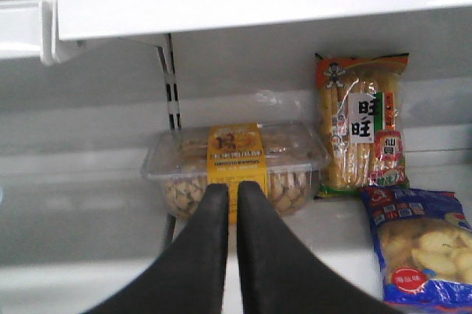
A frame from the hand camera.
Q: After a 110 mm push forward along its pointing axis, is the end effector still shy of the blue crisp bag at pixel 421,245? Yes or no?
A: yes
Q: need to line up on the blue crisp bag at pixel 421,245, how much each way
A: 196 mm to the right and 193 mm down should do it.
